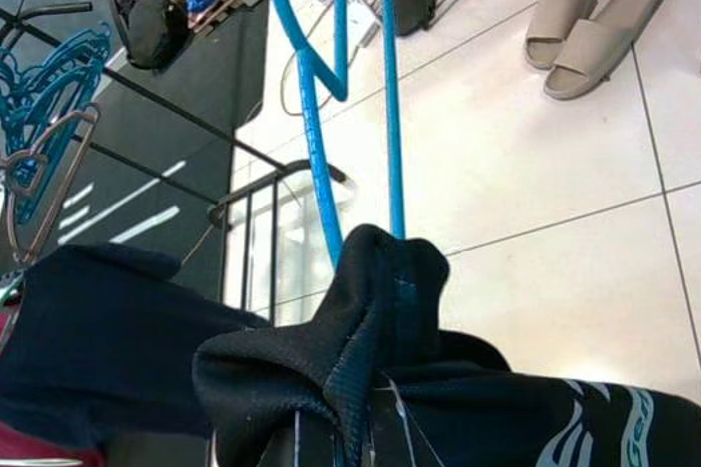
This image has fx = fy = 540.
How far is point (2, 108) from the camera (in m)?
1.025
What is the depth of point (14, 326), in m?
0.873
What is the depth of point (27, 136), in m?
1.066
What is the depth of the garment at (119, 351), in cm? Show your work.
Physical size ≈ 38.0 cm
Edges: (76, 445), (164, 257)
Size in pixels = √((164 − 76)² + (445 − 257)²) = 208 px
Distance from the camera = focal length × physical size ÷ size in pixels = 540 × 38.0 ÷ 208 = 98.7 cm
